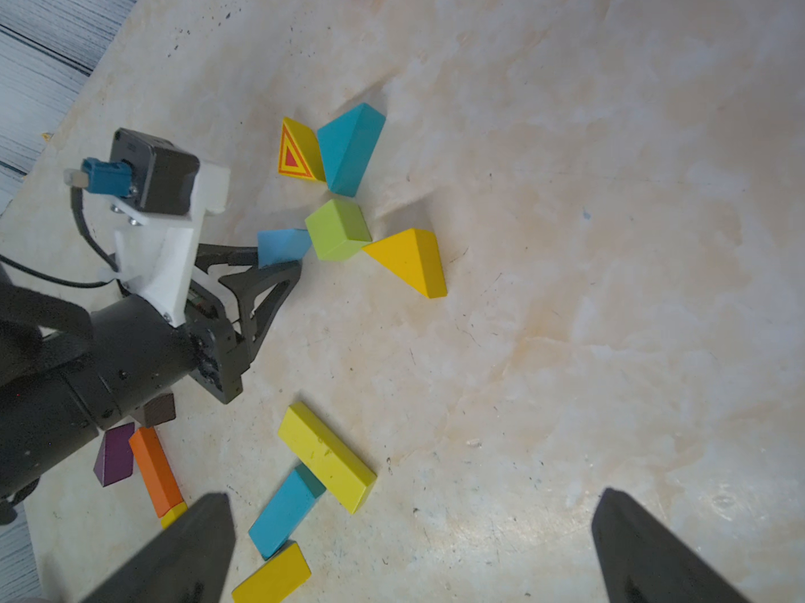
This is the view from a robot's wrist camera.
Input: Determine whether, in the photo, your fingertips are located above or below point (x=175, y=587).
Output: Above.
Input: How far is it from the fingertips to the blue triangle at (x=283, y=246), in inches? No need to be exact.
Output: Approximately 9 inches.
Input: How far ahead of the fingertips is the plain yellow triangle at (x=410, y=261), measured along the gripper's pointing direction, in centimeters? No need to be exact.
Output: Approximately 15 centimeters.
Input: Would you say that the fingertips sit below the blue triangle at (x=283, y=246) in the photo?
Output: Yes.
